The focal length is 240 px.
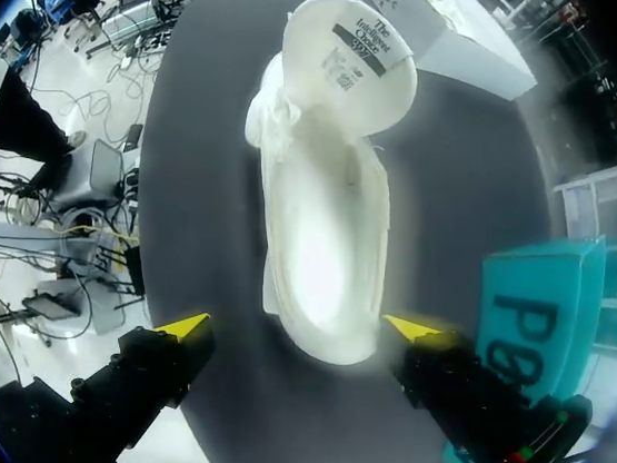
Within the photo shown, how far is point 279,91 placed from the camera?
12.8cm

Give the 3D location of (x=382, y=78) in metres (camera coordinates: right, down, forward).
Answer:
(0.038, -0.077, 0.096)

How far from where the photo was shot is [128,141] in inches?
34.37

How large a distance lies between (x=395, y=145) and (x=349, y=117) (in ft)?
0.45

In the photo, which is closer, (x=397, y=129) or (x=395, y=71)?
(x=395, y=71)

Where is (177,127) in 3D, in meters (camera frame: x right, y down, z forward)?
(-0.146, -0.117, 0.215)

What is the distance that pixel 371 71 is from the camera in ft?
0.32

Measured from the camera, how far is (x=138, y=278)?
75.6 centimetres

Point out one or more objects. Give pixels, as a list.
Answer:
- white shoe [324, 243]

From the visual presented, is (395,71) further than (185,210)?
No

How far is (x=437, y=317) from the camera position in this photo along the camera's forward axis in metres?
0.24

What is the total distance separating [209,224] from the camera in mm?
213

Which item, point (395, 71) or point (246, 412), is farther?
point (246, 412)

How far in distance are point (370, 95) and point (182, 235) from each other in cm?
20.2

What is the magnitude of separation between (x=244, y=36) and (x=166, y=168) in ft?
0.71

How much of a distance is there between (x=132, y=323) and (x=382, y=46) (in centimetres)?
116.0

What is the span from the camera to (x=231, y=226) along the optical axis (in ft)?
0.71

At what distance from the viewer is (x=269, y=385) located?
8.20 inches
